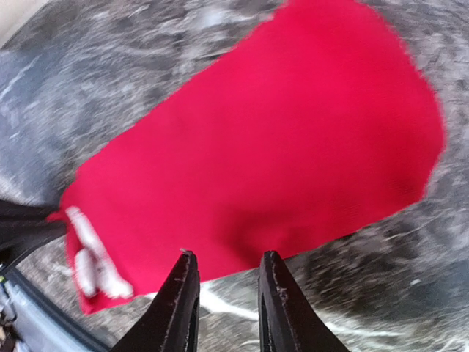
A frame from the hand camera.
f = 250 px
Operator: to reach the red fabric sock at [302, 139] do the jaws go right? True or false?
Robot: true
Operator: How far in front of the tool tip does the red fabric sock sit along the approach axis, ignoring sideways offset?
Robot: Approximately 2.6 cm.
